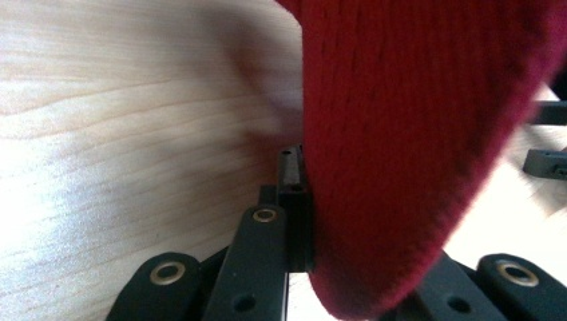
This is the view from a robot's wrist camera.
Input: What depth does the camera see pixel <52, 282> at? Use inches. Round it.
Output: 3in.
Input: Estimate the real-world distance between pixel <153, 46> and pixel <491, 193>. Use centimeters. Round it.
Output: 24cm.
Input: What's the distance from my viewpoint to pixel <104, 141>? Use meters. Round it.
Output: 0.11m.
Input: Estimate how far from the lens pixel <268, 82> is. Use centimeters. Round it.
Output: 17cm.
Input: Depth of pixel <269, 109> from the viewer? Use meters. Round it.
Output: 0.16m.
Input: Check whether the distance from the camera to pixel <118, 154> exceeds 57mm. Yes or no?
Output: Yes.
